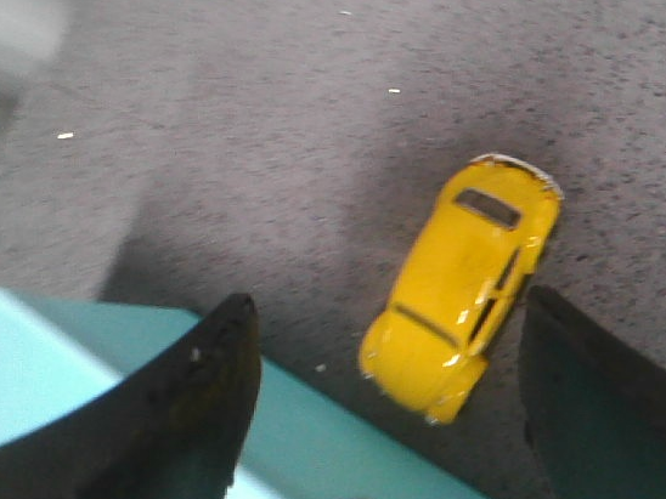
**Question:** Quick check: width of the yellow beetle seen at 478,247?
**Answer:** 4.5 centimeters

